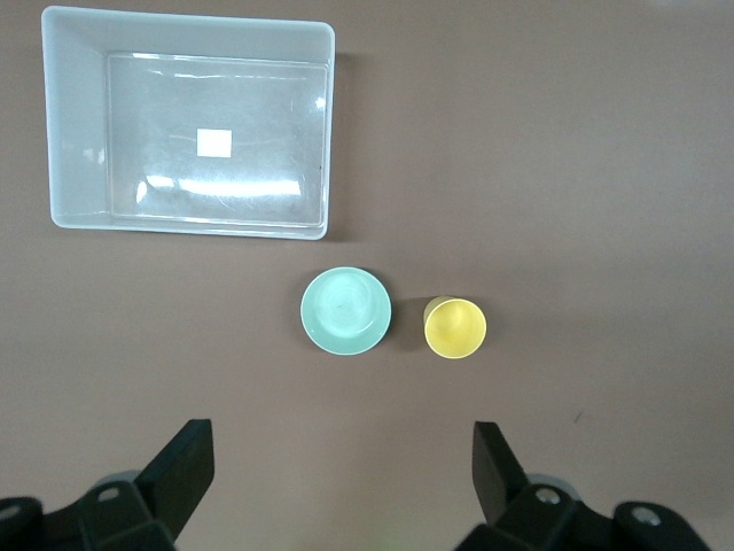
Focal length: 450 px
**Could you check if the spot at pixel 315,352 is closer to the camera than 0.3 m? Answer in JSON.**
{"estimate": false}

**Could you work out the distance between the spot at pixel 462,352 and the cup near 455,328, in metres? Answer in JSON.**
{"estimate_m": 0.04}

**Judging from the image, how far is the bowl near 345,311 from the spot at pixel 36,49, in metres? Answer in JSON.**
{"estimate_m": 0.53}

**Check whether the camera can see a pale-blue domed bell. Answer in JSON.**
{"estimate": false}

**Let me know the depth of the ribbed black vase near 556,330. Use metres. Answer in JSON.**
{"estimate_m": null}

